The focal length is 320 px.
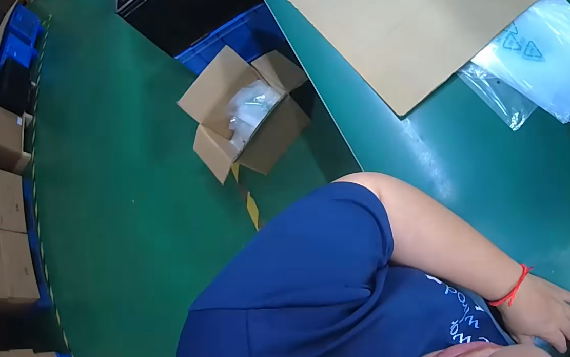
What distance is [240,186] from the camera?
1.308 metres

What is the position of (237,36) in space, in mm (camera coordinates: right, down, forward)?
(-207, -557, 1166)

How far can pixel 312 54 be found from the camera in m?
0.452

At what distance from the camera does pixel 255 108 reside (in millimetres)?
1202

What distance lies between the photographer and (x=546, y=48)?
30.7 cm

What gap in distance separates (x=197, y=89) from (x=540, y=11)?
3.316 ft

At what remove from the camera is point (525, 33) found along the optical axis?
323 millimetres

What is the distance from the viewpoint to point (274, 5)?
0.499 meters

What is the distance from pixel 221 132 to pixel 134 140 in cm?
60.9

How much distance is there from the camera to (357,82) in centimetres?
41.6

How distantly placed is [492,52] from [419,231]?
27.7 centimetres

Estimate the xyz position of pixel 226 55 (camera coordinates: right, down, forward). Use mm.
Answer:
(-212, -415, 1027)

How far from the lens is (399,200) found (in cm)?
31.2

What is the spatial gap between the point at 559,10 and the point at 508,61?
0.155m

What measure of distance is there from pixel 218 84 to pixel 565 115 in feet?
3.337

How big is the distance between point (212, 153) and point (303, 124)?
0.350 m

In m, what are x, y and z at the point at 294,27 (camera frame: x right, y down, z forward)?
(0.011, -0.243, 0.471)

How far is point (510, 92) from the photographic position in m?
0.335
